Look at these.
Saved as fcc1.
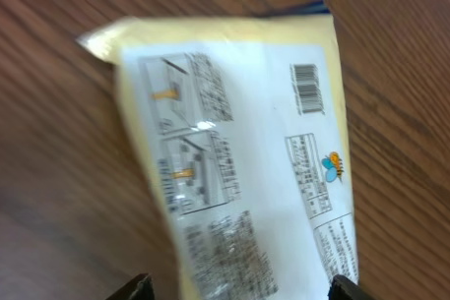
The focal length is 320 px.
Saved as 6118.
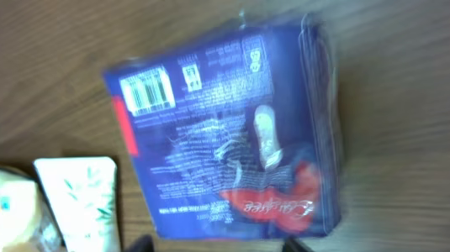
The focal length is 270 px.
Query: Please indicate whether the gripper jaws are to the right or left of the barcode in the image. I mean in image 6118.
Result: right
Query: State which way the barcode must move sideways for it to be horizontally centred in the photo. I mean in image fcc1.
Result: left
